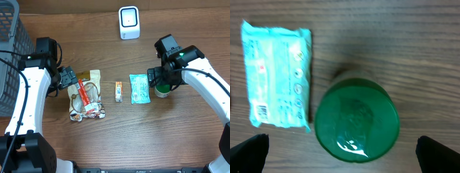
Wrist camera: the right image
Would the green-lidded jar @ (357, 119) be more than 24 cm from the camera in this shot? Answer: No.
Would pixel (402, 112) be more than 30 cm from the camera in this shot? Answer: No.
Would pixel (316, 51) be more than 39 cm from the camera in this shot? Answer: No.
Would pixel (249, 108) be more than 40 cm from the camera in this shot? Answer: No.
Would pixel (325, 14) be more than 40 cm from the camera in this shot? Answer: No.
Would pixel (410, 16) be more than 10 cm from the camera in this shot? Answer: Yes.
